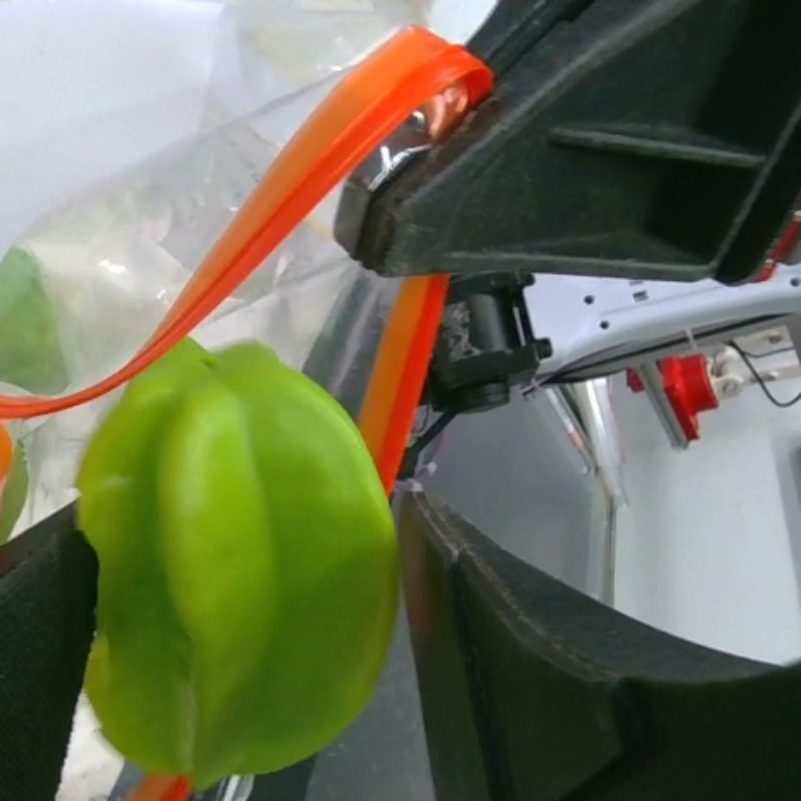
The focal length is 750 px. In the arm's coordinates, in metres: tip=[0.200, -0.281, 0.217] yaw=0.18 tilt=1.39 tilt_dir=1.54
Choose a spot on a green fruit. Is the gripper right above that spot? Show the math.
Green fruit: pixel (235, 508)
Going straight down, the gripper lands at: (253, 507)
Gap right in the image ≈ -0.022 m
Gap up in the image ≈ -0.008 m
Image right, in the arm's axes = (cos(yaw), sin(yaw)) = (cos(0.18), sin(0.18)) = (0.984, 0.179)
Image up, in the arm's axes = (-sin(yaw), cos(yaw)) = (-0.179, 0.984)
Move = gap right × image right + gap up × image up = -0.022 × (0.984, 0.179) + (-0.008) × (-0.179, 0.984) = (-0.020, -0.012) m
Goal = tip + move = (0.200, -0.281) + (-0.020, -0.012) = (0.180, -0.293) m
Distance to move = √((-0.020)² + (-0.012)²) = 0.023 m
Lined up (within 0.02 m)? 0.023 ≥ 0.02, so no
